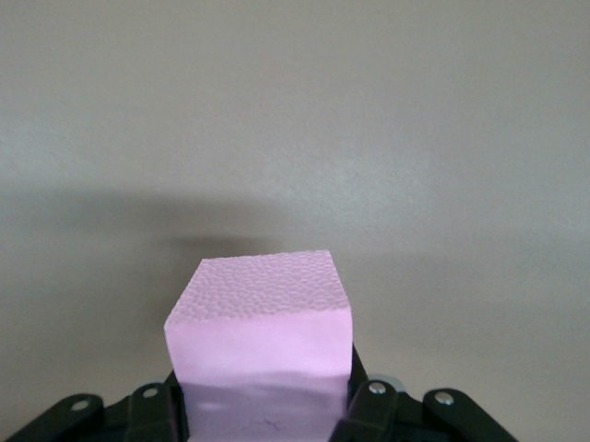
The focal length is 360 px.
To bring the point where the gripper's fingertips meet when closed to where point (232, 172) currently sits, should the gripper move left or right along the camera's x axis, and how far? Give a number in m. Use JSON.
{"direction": "left", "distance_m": 0.040}

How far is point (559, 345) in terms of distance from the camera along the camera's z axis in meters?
0.316

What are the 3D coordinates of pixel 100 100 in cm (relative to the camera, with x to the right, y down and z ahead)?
(-14.9, -9.2, 26.7)

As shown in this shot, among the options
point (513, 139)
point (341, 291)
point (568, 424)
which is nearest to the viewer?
point (341, 291)

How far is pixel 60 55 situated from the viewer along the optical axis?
0.262m

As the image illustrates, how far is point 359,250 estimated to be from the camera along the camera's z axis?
0.966 feet

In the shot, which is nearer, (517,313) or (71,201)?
(71,201)

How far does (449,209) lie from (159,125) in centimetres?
24.3

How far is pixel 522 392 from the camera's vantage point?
317 mm

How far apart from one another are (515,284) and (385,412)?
0.266 metres

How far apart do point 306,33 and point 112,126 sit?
166 millimetres

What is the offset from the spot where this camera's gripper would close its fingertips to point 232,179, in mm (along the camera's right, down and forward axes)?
(-40, -94, 117)

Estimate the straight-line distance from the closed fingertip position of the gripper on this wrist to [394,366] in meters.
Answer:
0.181

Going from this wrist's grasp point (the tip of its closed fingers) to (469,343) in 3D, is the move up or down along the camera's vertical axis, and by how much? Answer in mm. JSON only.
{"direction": "down", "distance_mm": 46}

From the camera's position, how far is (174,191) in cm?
27.8

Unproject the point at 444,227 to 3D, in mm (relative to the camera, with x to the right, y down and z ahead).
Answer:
(124, 5, 298)

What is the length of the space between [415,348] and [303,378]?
0.224 meters

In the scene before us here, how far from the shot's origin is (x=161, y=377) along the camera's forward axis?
0.949 ft

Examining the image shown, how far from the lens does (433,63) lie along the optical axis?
0.937 ft

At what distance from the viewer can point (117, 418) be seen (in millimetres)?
106

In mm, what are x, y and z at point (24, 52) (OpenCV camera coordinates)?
(-200, -125, 260)

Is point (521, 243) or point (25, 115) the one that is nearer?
point (25, 115)

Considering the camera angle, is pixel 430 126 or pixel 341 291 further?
pixel 430 126

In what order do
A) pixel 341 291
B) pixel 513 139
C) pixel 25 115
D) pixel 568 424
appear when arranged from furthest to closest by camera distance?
pixel 568 424 > pixel 513 139 > pixel 25 115 > pixel 341 291

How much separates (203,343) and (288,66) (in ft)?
0.760

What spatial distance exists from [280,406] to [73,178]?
0.806 feet

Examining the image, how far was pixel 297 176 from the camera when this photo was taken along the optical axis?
0.935 ft
